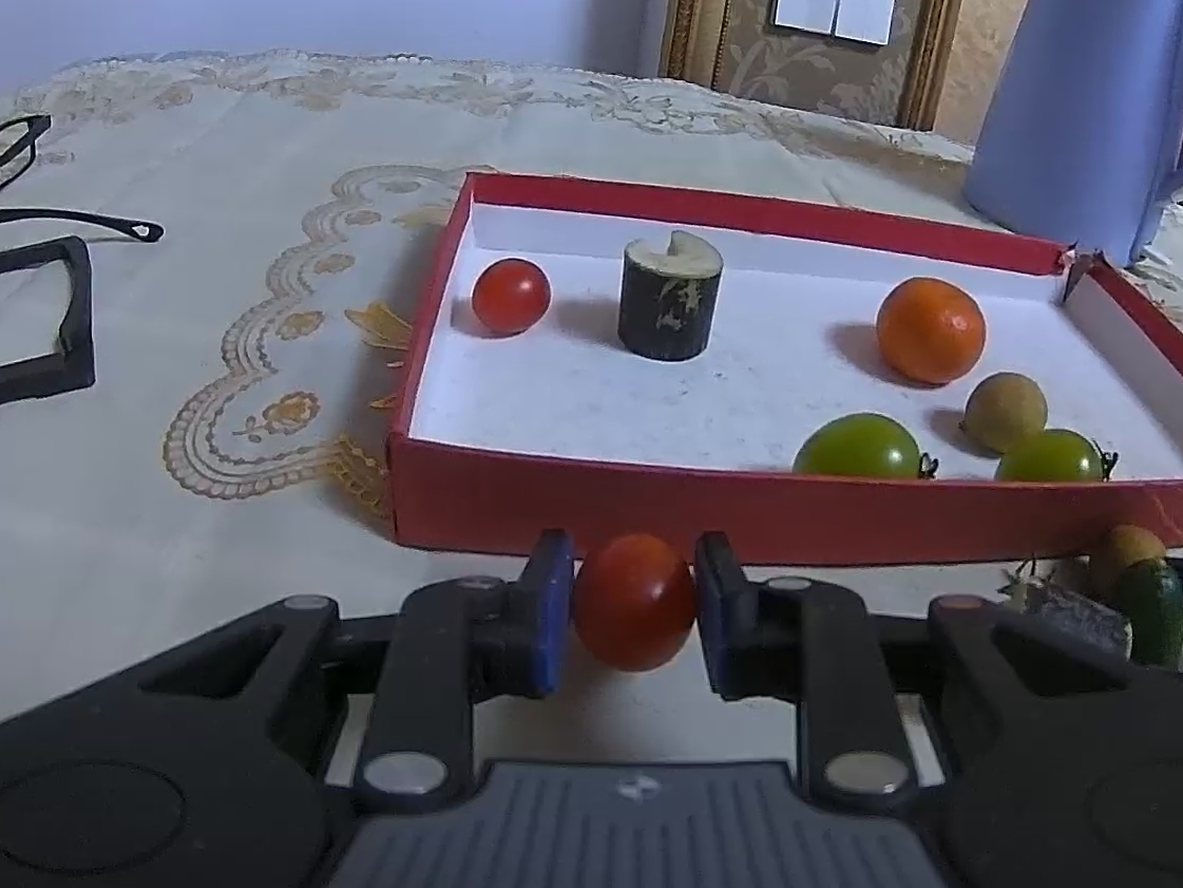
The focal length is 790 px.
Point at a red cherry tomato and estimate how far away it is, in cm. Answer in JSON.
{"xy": [634, 600], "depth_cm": 13.2}
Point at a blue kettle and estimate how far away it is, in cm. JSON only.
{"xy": [1099, 96], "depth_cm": 43.5}
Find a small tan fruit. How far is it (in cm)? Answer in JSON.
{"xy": [1006, 410], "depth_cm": 24.7}
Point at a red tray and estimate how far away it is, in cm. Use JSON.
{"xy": [829, 508], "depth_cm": 18.2}
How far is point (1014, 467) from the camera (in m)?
0.213
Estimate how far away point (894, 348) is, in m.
0.287
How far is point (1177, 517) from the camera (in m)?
0.202
